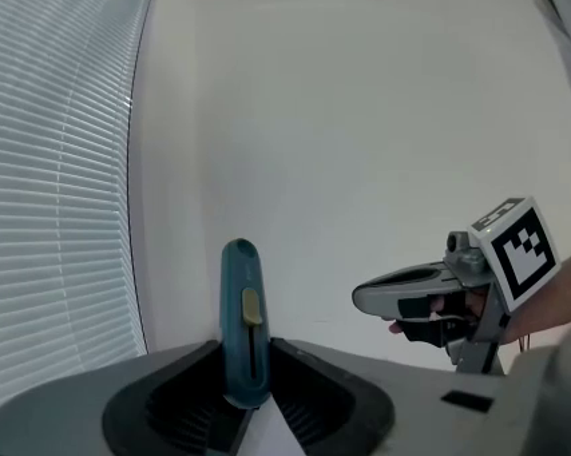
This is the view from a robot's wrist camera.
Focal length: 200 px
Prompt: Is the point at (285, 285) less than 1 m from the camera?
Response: Yes.

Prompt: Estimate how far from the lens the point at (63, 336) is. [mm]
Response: 190 mm.

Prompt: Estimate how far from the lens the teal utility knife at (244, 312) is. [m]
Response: 0.102 m.

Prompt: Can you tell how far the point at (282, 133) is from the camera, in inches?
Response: 24.6 in.

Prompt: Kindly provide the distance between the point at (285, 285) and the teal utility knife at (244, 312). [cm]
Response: 52.2 cm.

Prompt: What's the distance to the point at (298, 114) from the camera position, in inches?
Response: 24.3 in.

